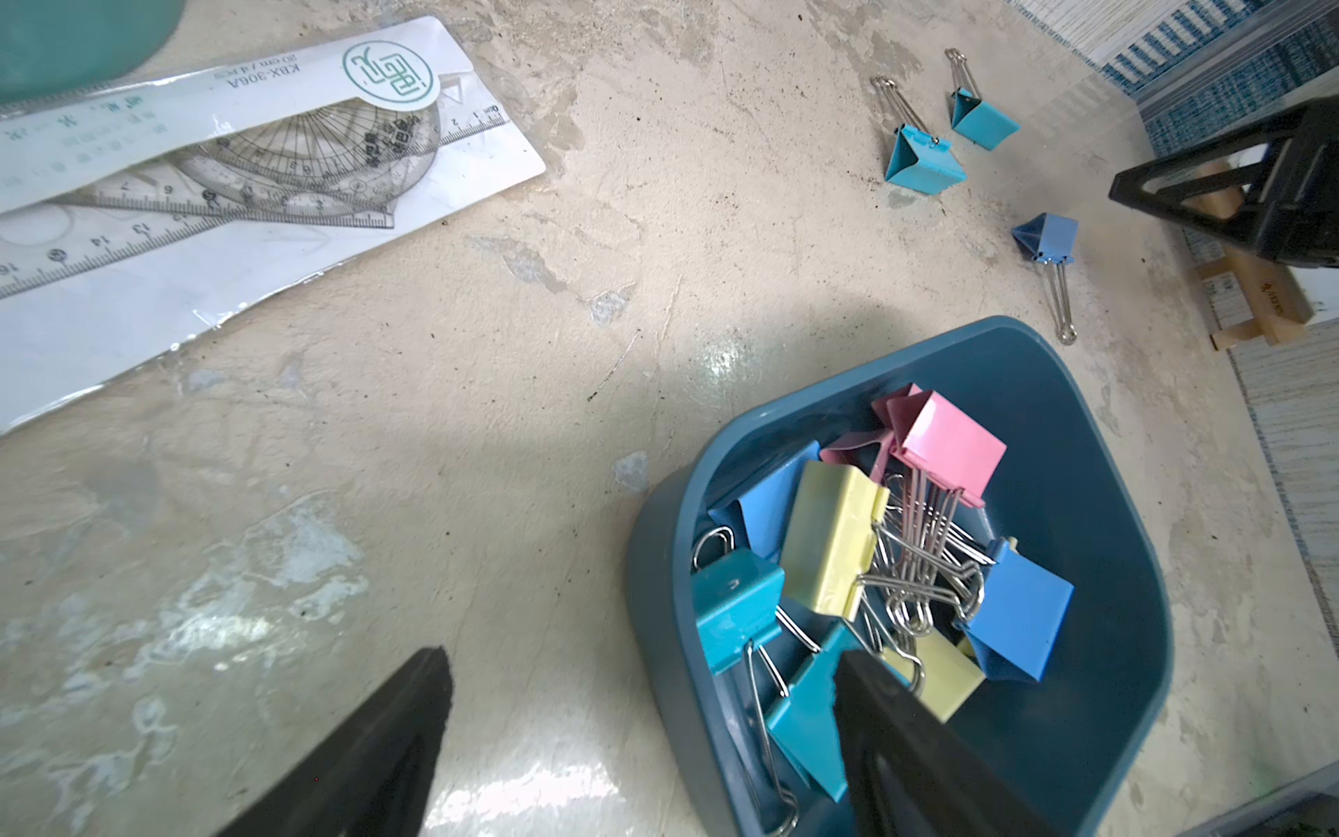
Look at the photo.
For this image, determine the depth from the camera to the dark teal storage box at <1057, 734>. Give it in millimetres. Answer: From where the picture was taken, the dark teal storage box at <1057, 734> is about 187 mm away.
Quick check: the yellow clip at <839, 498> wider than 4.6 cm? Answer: No
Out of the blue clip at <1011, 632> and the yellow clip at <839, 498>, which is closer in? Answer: Between the blue clip at <1011, 632> and the yellow clip at <839, 498>, the one more in the foreground is the yellow clip.
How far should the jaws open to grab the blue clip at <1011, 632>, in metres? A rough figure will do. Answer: Measured across, the blue clip at <1011, 632> comes to 0.03 m.
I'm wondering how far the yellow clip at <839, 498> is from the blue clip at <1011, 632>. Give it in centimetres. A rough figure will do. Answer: A straight line from the blue clip at <1011, 632> to the yellow clip at <839, 498> would be 11 cm long.
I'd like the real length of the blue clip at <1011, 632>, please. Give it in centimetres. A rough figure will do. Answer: Measured along its longest side, the blue clip at <1011, 632> is about 5 cm.
